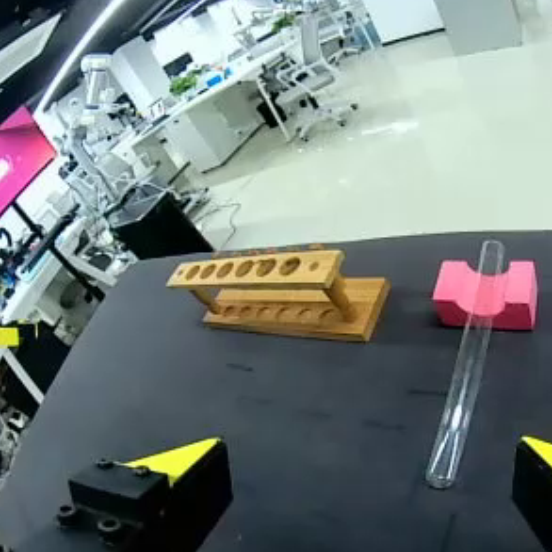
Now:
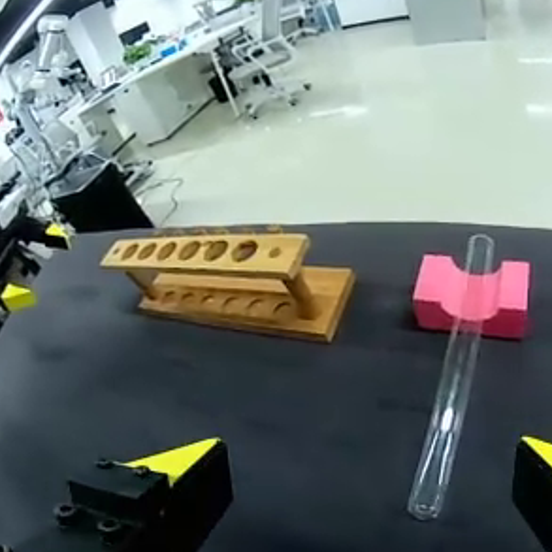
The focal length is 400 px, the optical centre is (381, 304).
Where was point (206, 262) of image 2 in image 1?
[257, 278]
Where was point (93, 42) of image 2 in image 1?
[138, 76]
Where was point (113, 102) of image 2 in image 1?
[165, 133]
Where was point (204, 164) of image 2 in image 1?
[260, 188]
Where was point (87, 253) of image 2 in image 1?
[152, 276]
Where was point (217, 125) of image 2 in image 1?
[269, 149]
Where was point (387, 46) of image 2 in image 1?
[427, 59]
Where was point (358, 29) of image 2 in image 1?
[398, 45]
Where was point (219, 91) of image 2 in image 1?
[268, 116]
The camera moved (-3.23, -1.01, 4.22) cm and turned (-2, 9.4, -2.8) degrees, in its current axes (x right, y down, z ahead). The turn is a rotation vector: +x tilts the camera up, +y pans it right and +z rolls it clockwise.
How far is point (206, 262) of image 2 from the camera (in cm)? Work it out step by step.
Match in image 1: (257, 278)
Lens distortion: too large to triangulate
Depth ≈ 27.8 cm
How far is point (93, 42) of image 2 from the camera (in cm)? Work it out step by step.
Match in image 1: (138, 76)
Lens distortion: too large to triangulate
Depth ≈ 394.0 cm
